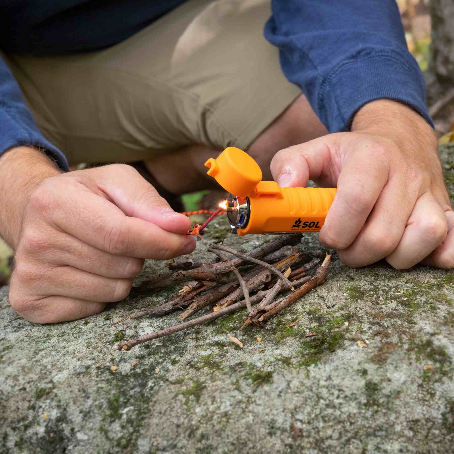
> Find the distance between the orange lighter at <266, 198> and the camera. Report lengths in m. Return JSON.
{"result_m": 0.456}
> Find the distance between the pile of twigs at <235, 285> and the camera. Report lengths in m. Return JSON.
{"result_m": 0.479}
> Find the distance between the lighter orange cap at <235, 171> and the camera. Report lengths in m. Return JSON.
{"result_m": 0.427}
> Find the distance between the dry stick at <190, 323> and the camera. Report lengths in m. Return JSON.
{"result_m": 0.440}
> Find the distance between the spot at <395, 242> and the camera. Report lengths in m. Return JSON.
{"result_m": 0.457}
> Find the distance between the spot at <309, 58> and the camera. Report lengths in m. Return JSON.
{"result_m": 0.629}
